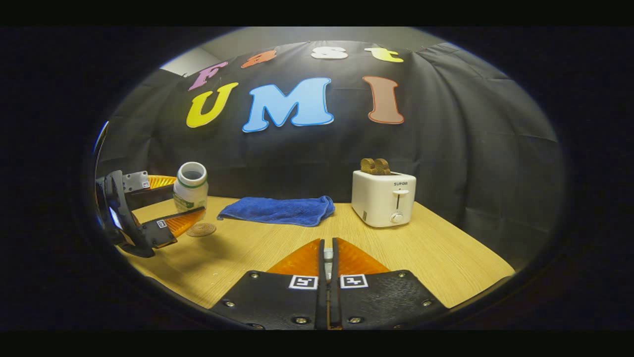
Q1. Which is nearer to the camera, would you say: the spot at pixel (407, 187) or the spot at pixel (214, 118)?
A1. spot at pixel (407, 187)

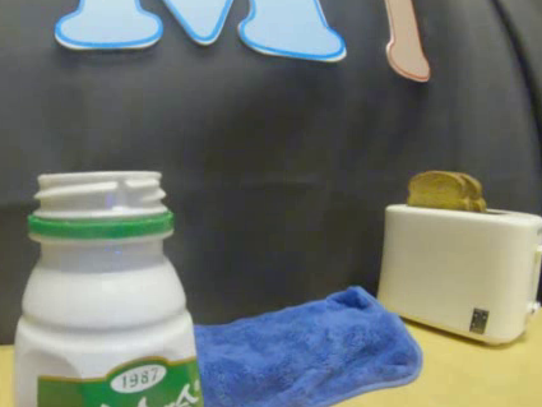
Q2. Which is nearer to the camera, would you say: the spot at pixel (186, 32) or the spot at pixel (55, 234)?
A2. spot at pixel (55, 234)

